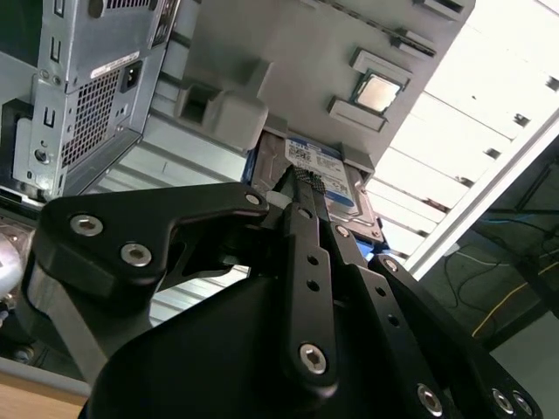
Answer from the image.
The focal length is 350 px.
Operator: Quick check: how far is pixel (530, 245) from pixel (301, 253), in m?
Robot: 1.666 meters
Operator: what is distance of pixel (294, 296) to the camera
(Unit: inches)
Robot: 3.0 inches
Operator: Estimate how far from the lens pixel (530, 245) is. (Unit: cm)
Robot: 140.0 centimeters
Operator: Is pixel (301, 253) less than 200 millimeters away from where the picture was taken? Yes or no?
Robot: Yes
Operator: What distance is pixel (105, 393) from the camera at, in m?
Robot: 0.050 meters
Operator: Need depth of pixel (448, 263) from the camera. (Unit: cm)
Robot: 150.5 centimeters
